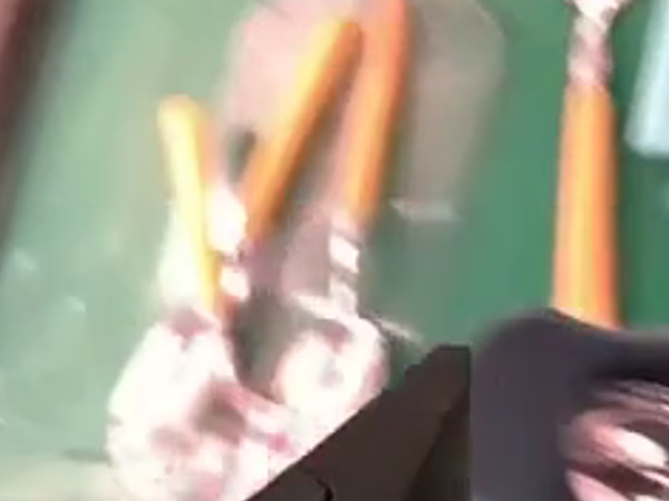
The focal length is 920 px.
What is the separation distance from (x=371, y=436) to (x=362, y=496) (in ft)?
0.039

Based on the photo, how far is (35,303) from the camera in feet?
1.627

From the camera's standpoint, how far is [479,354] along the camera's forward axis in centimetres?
23.1

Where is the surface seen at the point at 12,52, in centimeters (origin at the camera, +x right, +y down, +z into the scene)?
(-17.6, -11.1, 55.2)

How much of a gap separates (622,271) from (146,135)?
26.4cm

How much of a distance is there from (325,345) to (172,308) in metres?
0.100

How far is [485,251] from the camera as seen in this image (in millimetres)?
331

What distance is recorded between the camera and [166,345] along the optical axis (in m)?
0.403

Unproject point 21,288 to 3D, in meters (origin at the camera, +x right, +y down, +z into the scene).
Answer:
(-0.156, 0.019, 0.506)

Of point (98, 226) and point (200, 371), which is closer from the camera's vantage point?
point (200, 371)

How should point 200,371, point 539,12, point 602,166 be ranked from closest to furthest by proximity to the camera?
point 602,166 → point 539,12 → point 200,371

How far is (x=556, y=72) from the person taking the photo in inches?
12.99

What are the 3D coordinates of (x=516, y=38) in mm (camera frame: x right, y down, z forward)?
(70, -81, 345)

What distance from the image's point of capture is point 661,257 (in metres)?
0.288

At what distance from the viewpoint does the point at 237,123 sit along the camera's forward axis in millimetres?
430

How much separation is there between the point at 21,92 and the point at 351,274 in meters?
0.273

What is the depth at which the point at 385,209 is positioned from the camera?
14.37 inches

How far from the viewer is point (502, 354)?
0.232 meters

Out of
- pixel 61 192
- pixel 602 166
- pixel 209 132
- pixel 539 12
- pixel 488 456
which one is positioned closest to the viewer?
pixel 488 456

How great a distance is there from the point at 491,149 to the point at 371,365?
9.1 centimetres

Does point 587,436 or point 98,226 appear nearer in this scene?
point 587,436

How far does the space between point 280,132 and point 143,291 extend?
0.106 metres

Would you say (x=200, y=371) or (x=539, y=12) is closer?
(x=539, y=12)
